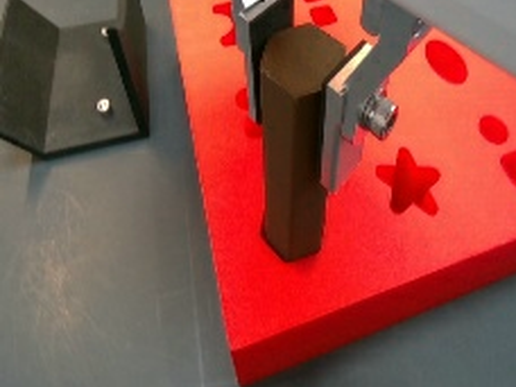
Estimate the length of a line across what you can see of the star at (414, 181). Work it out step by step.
True span ≈ 2.9 cm
Edges: (385, 181), (435, 181)
Span in pixels = 435 − 385 = 50 px
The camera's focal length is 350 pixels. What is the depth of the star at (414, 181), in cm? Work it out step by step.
Depth = focal length × true span ÷ span in pixels = 350 × 2.9 ÷ 50 = 20.3 cm
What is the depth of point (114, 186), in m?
0.25
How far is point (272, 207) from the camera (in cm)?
16.0
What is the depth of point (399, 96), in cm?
23.1
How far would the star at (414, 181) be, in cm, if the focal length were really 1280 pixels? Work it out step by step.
Depth = focal length × true span ÷ span in pixels = 1280 × 2.9 ÷ 50 = 74.2 cm
